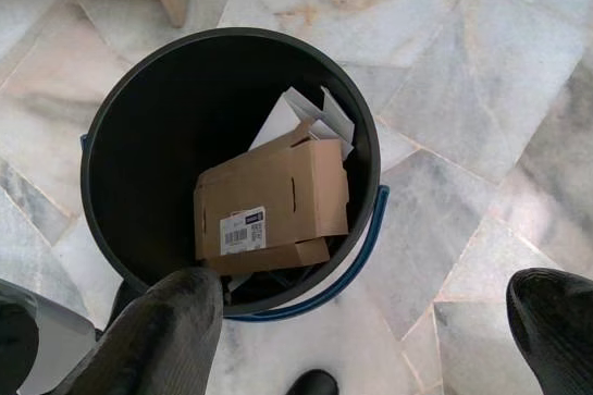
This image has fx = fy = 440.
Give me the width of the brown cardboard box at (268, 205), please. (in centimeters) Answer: 14.4 centimeters
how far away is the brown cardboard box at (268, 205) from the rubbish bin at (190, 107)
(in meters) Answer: 0.143 meters
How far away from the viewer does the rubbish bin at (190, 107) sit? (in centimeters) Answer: 50.6 centimeters
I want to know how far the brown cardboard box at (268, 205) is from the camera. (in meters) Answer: 0.513 meters
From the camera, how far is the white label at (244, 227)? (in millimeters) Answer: 548 millimeters
